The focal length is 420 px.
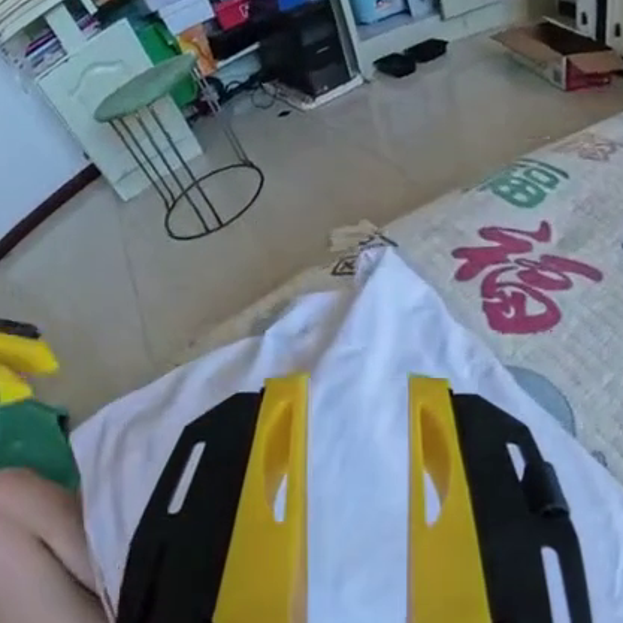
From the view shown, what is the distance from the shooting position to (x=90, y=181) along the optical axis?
2.174 m

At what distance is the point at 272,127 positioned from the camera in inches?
66.76

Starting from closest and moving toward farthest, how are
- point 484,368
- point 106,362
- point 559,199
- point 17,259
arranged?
point 484,368, point 559,199, point 106,362, point 17,259

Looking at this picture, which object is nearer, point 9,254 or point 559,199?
point 559,199

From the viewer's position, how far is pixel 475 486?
0.243 ft

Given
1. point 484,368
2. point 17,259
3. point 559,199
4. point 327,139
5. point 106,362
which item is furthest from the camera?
point 17,259

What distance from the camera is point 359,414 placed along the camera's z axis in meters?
0.294

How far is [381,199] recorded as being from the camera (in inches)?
46.00

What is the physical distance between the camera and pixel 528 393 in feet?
0.868

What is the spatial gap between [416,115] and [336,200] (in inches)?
20.84

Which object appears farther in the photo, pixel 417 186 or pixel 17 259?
pixel 17 259

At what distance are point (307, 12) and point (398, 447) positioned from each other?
1794mm

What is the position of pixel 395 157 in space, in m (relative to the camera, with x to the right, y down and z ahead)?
(0.251, -0.492, 1.286)

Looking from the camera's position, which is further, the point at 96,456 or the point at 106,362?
the point at 106,362

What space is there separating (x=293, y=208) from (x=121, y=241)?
73.6 cm

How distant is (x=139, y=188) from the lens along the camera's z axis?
5.724ft

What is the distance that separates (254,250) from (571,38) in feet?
4.822

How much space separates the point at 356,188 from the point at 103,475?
1.095m

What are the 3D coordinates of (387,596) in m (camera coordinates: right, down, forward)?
(0.042, 0.164, 0.204)

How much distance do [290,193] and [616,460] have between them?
1.235m

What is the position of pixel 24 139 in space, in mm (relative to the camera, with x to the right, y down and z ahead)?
(-1446, -913, 1817)

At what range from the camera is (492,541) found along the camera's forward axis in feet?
0.204

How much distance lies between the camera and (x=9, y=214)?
2058 millimetres
